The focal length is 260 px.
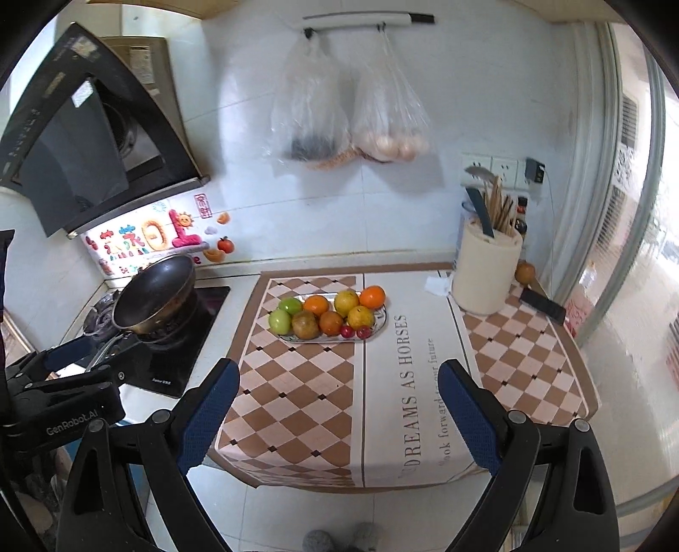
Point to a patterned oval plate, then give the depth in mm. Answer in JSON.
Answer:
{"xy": [384, 319], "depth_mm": 592}

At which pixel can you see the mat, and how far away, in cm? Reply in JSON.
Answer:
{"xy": [323, 382], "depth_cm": 51.7}

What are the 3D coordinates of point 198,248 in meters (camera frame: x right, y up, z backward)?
(-0.469, 0.136, -0.790)

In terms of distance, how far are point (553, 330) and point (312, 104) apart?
77.6cm

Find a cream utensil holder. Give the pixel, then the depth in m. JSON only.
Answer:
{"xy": [486, 272], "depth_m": 0.519}

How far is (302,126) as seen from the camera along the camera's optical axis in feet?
1.455

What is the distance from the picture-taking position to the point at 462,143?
0.534 m

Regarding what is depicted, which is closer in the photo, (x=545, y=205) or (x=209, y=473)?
(x=545, y=205)

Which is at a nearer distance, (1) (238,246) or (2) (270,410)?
(2) (270,410)

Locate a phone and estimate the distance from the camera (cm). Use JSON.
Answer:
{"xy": [543, 305], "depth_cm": 56.7}

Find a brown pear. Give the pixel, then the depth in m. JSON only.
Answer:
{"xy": [306, 325], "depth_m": 0.564}

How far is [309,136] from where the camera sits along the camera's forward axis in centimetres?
46.1

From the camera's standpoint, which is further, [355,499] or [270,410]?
[355,499]

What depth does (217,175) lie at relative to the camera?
622 millimetres

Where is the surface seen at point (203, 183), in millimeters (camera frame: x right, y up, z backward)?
(-342, 266, -563)

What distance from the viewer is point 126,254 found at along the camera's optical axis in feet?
2.661

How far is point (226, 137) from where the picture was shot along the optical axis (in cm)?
55.2

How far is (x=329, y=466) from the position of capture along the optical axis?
387mm

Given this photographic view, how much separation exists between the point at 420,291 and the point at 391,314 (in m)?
0.118

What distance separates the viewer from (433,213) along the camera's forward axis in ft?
2.225

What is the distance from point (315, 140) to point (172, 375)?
649mm

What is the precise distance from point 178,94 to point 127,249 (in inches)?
25.63
